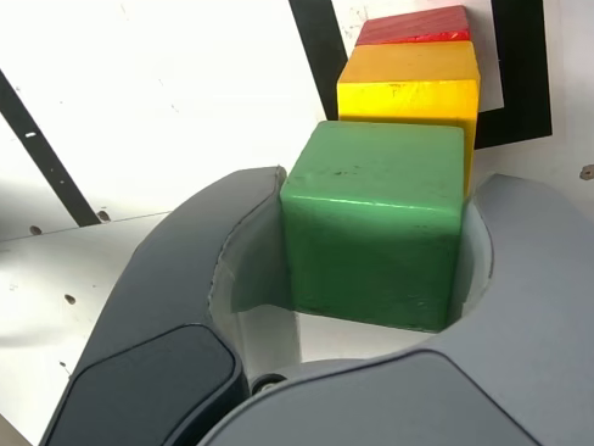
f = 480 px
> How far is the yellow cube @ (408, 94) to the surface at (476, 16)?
It comes to 8.7 centimeters.
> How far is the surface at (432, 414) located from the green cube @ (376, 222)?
Close to 5.3 centimeters.
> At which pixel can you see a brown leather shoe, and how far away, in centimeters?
There isn't a brown leather shoe in this view.
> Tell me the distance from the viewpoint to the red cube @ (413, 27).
17.7 centimeters from the camera.
